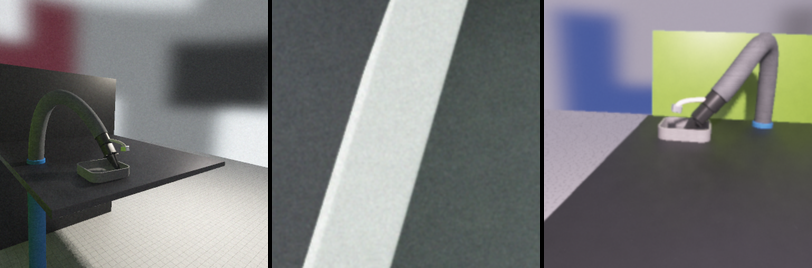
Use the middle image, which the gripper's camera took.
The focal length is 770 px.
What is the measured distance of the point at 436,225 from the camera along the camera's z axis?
3.92 inches

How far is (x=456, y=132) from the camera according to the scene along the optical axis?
0.102 m

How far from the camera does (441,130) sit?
10.2 cm

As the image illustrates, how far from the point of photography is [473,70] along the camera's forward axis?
0.341 ft

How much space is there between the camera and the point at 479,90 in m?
0.104
